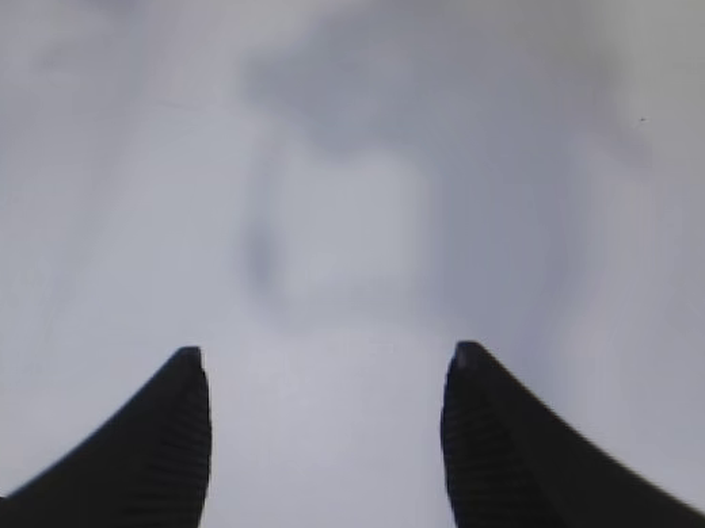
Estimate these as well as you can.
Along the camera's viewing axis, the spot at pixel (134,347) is 12.6 in out.
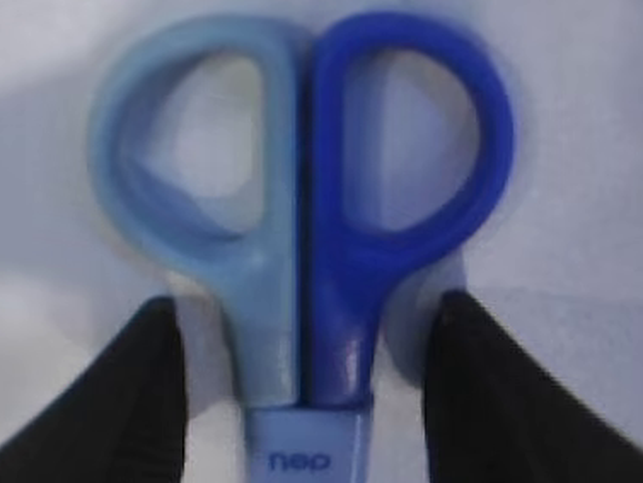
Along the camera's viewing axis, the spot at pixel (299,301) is 4.5 in out.
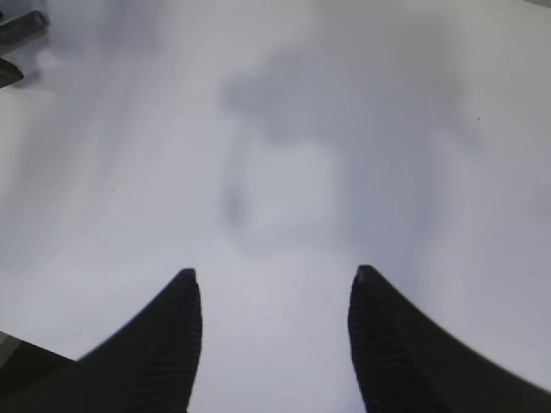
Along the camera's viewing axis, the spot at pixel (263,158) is 12.3 in out.
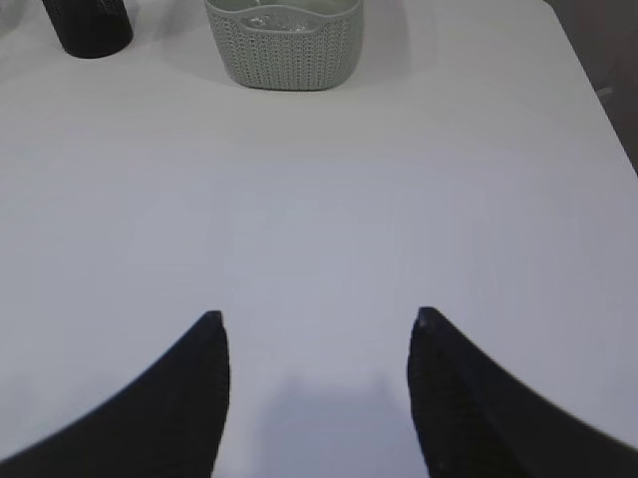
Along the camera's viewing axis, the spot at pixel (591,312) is 14.3 in out.
